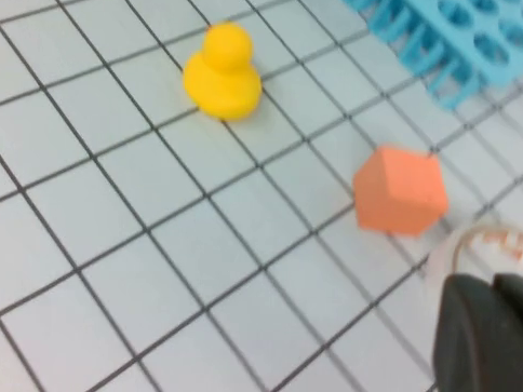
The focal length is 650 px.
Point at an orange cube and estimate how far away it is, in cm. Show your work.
Pixel: (399, 184)
Endpoints: (354, 183), (446, 199)
Apparent size = sqrt((446 - 354)**2 + (199 - 183)**2) = 93 px
Actual size ~ 5.3 cm
Depth = focal length * actual size / apparent size = 650 * 5.3 / 93 = 37.0 cm
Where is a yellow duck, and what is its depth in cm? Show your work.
Pixel: (222, 81)
Endpoints: (209, 29), (230, 119)
Apparent size = sqrt((230 - 209)**2 + (119 - 29)**2) = 92 px
Actual size ~ 5.3 cm
Depth = focal length * actual size / apparent size = 650 * 5.3 / 92 = 37.4 cm
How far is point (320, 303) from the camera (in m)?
0.337
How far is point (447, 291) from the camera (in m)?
0.109
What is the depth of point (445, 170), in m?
0.424
